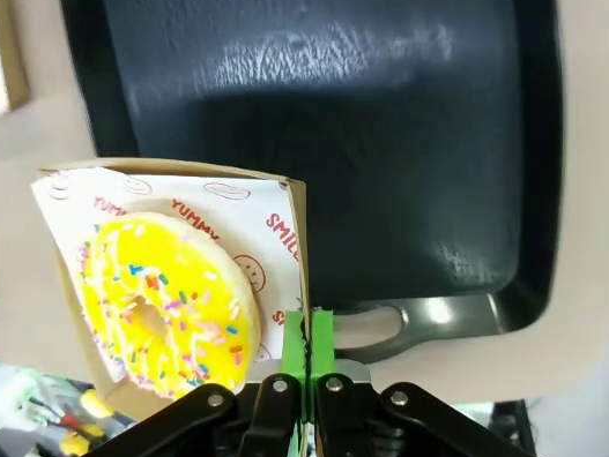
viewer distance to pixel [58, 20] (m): 0.243
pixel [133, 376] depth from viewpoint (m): 0.186
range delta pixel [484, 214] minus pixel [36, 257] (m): -0.104
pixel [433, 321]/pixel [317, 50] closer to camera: pixel [317, 50]
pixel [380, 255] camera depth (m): 0.276
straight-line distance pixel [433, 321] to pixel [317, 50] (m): 0.195
